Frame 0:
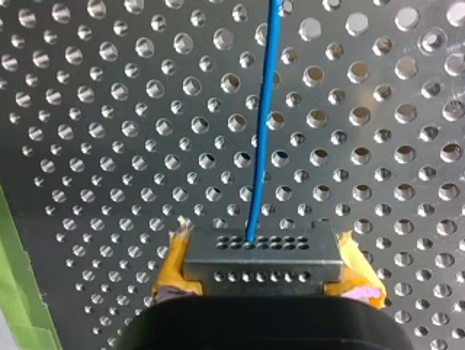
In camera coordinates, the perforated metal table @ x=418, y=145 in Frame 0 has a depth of 200 millimeters.
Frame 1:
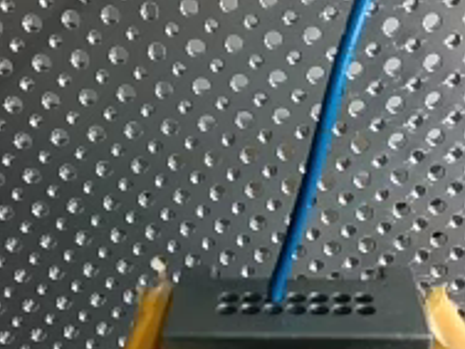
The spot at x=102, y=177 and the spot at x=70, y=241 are 45 millimeters apart.
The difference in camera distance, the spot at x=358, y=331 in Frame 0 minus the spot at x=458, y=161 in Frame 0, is -118 millimeters.
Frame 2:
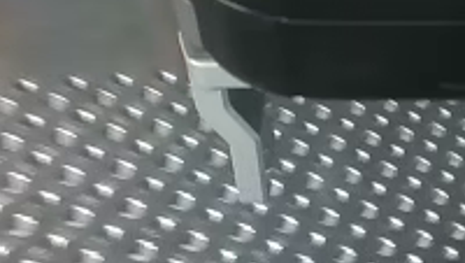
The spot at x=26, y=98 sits 319 millimeters from the camera.
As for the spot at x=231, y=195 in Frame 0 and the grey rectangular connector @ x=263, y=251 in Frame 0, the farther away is the spot at x=231, y=195 in Frame 0.
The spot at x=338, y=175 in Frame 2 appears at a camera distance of 323 millimeters.
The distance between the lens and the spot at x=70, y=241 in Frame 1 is 430 millimeters.
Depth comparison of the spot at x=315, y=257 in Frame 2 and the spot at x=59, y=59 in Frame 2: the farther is the spot at x=59, y=59 in Frame 2.
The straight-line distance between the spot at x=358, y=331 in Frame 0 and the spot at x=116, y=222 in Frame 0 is 213 millimeters.
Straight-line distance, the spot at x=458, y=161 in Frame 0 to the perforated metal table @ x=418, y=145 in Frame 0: 20 millimeters.
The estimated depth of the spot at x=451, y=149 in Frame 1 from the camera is 393 millimeters.
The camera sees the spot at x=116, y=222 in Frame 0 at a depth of 271 millimeters.
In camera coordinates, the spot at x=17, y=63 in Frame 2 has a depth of 331 millimeters.
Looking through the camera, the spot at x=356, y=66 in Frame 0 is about 194 millimeters away.
